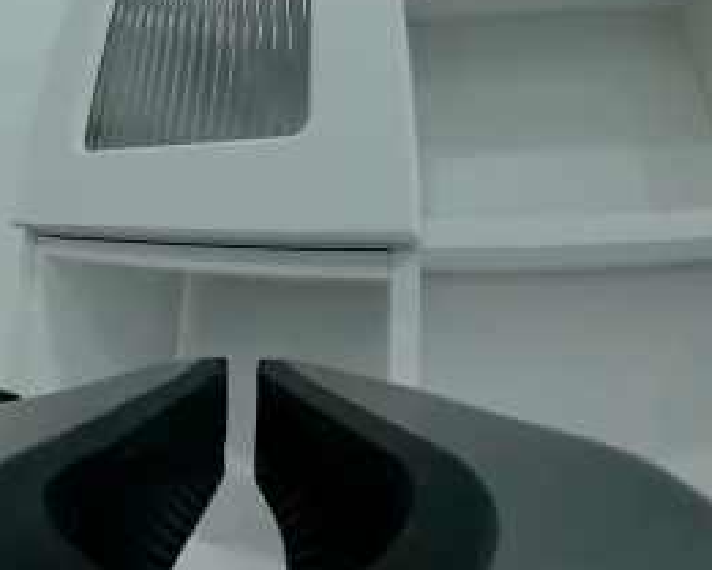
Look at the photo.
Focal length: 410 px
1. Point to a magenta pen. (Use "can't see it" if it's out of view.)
can't see it
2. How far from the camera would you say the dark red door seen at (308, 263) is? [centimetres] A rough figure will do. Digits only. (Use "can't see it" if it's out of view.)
can't see it
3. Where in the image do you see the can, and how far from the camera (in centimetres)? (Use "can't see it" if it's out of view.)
can't see it
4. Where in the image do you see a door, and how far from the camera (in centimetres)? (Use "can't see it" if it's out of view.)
(203, 17), 24 cm
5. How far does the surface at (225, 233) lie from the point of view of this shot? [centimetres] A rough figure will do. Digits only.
23
